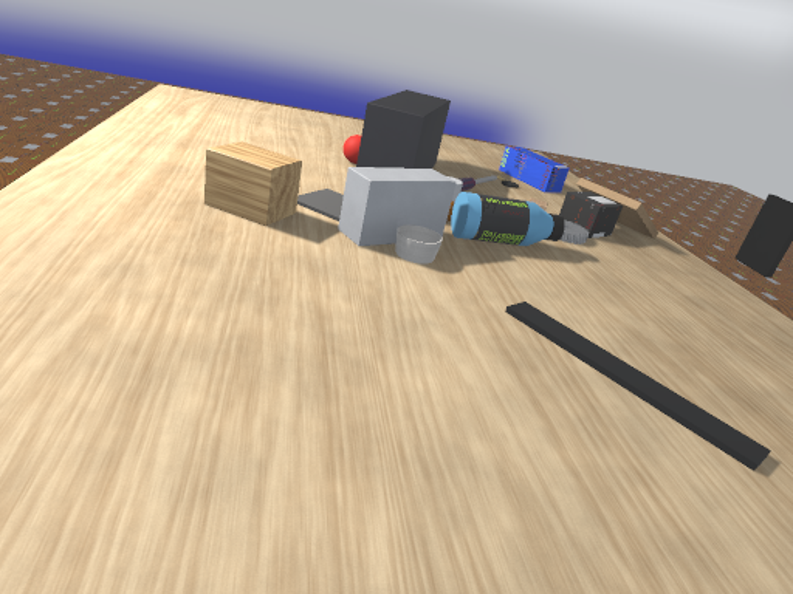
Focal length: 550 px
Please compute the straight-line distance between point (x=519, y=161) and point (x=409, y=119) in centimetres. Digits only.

31.0

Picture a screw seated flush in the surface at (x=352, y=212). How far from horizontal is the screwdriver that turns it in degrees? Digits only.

0

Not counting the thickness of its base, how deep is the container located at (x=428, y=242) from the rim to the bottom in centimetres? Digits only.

1.7

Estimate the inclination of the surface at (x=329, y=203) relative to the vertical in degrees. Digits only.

89

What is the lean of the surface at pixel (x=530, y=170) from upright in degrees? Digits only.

0

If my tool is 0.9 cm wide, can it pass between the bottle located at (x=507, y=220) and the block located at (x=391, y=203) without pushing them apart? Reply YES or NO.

YES

